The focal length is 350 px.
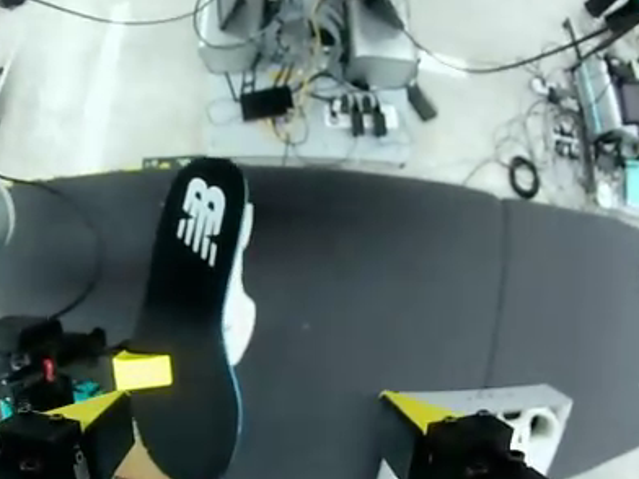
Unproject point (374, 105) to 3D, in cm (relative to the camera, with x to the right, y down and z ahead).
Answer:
(21.7, -50.0, 121.3)

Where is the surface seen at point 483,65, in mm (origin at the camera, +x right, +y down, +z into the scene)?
(847, -862, 1423)

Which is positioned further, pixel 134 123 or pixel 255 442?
pixel 134 123

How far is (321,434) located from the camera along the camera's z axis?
0.571 meters

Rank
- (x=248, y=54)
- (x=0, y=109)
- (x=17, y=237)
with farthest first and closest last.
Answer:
(x=0, y=109)
(x=248, y=54)
(x=17, y=237)

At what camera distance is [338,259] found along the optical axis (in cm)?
58.3

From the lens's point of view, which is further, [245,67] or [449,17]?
[449,17]

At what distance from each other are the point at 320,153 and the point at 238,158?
1.006ft

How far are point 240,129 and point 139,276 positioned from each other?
0.838 metres

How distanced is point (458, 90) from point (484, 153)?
0.312 metres

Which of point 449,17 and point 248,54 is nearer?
point 248,54

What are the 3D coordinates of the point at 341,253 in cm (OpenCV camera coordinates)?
(3.8, 2.3, 58.4)

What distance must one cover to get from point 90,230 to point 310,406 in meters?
0.540

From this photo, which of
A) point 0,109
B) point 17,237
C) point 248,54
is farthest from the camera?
point 0,109

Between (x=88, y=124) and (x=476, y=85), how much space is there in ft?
6.077

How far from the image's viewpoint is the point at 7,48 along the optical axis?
127.8cm

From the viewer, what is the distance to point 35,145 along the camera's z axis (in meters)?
1.289

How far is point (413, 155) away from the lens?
4.491 ft

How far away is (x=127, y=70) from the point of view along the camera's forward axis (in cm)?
132.6

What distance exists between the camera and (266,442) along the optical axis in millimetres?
565

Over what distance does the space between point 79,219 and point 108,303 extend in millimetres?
184

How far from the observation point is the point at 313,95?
123.7 centimetres

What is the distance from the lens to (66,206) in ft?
1.838
